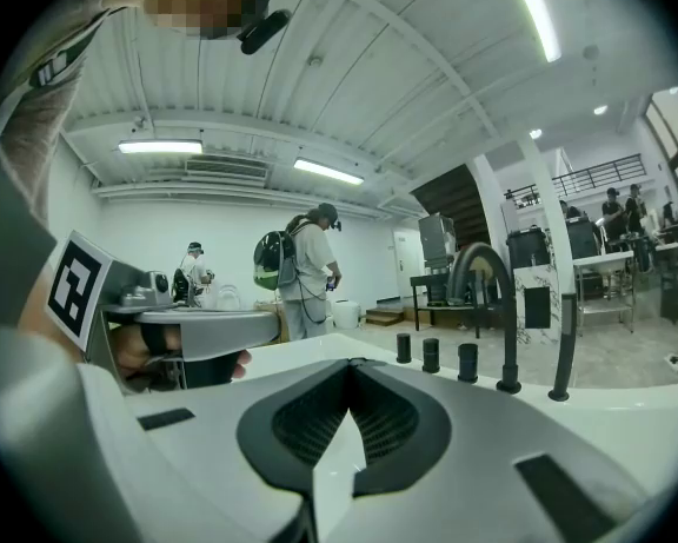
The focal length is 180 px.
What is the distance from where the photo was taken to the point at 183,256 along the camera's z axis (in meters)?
2.447

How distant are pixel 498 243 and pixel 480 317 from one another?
46.19 inches

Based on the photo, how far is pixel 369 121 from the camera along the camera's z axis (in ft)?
6.191

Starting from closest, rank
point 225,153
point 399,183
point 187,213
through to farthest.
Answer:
point 225,153, point 187,213, point 399,183

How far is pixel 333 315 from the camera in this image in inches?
134.73

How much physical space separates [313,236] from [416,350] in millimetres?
1722

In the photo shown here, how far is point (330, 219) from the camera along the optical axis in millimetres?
1449

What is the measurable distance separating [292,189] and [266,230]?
1.012 meters

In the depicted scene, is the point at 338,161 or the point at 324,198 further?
the point at 324,198

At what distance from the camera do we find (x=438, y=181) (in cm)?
310.9

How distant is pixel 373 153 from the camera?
8.285 feet

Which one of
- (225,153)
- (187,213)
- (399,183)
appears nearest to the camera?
(225,153)

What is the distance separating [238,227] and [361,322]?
9.943 feet

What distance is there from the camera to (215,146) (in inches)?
76.23

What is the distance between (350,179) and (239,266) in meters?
2.391

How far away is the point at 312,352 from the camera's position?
79.0 cm

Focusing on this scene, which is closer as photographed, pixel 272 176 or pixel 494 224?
pixel 494 224

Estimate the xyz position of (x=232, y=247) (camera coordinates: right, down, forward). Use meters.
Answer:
(-1.880, -0.410, 2.878)

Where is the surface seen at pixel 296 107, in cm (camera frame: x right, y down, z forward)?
(-52.0, -189.6, 160.1)

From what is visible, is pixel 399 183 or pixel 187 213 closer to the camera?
pixel 187 213

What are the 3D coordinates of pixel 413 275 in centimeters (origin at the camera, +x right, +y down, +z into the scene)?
(228.5, 11.1, 517.2)

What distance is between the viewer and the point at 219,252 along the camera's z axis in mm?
2762

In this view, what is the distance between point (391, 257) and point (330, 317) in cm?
240.1
